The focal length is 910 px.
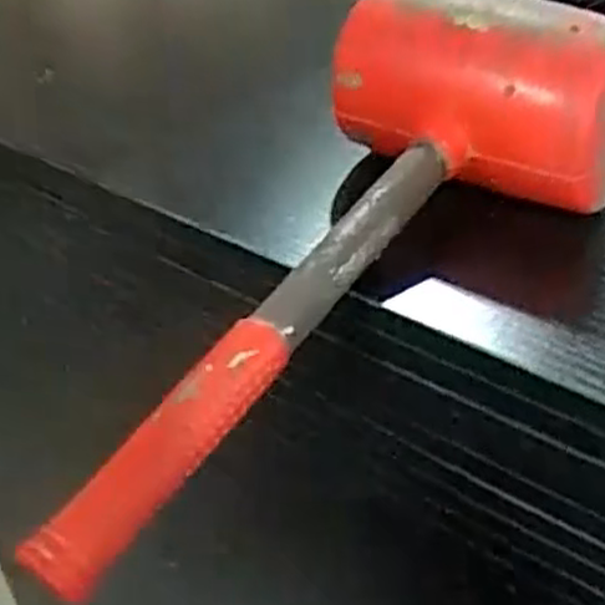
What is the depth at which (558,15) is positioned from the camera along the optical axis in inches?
14.59

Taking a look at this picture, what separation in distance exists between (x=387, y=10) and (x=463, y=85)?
56 millimetres

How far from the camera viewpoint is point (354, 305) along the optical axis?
34.8 centimetres

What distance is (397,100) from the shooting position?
0.40 m

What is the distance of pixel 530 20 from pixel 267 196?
0.566ft

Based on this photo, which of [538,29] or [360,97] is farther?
[360,97]

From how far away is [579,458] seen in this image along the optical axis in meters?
0.31

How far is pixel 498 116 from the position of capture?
37.3 cm

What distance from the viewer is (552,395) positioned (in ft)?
1.00

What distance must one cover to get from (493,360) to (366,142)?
14.8cm

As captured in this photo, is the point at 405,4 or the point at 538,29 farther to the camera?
the point at 405,4

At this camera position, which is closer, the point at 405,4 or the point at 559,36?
the point at 559,36

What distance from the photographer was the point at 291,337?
331 mm

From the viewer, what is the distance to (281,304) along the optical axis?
1.090ft

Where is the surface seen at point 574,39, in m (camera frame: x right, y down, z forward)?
(0.106, -0.102, 0.357)

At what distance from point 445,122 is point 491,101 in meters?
0.02

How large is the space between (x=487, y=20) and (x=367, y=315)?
13.2cm

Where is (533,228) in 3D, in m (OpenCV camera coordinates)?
(0.100, -0.032, 0.391)

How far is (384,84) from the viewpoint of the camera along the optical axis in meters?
0.40

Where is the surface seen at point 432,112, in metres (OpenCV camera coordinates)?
(0.056, -0.080, 0.391)

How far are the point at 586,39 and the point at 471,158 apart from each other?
0.203 feet
